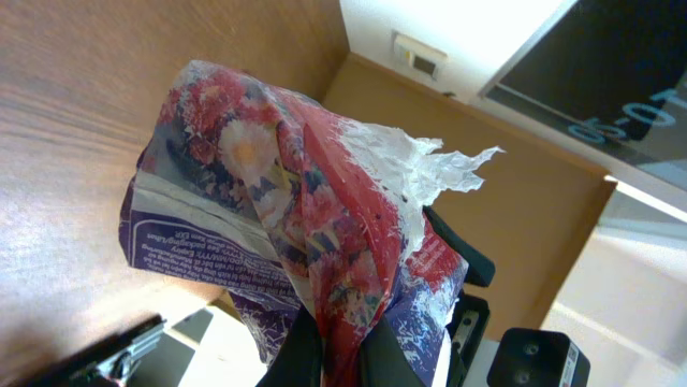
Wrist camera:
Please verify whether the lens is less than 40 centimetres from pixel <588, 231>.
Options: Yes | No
No

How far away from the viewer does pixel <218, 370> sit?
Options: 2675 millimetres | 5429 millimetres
2675 millimetres

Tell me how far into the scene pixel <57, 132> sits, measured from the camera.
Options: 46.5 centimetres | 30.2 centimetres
30.2 centimetres

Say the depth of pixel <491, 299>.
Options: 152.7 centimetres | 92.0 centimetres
92.0 centimetres

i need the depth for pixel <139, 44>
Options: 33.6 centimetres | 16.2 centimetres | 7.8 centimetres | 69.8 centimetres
33.6 centimetres

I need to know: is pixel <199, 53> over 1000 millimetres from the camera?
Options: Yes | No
No

